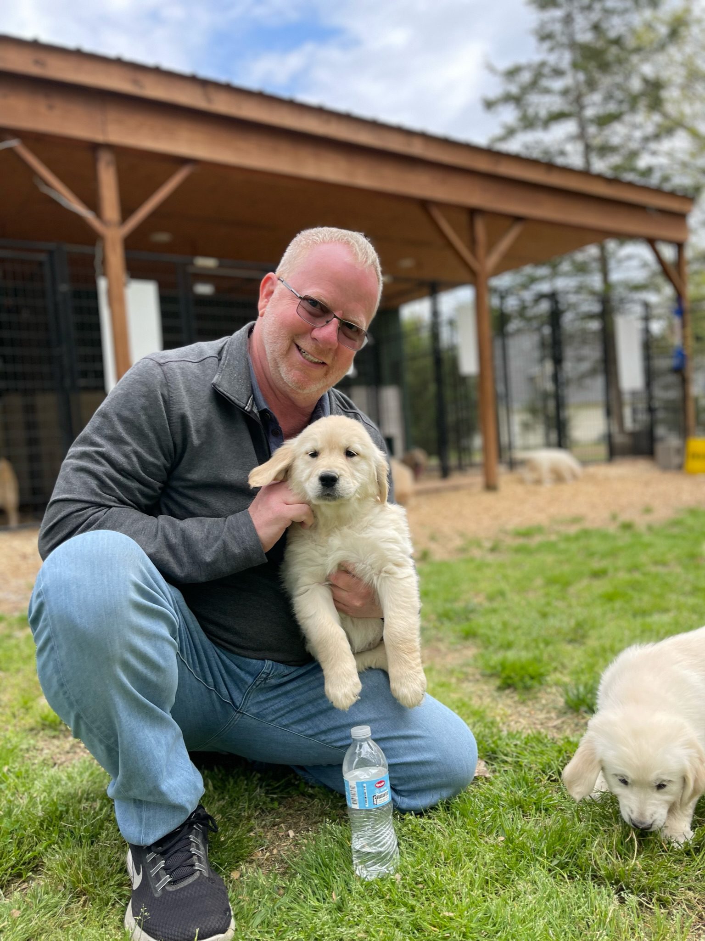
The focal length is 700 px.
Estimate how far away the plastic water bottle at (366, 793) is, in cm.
176.4
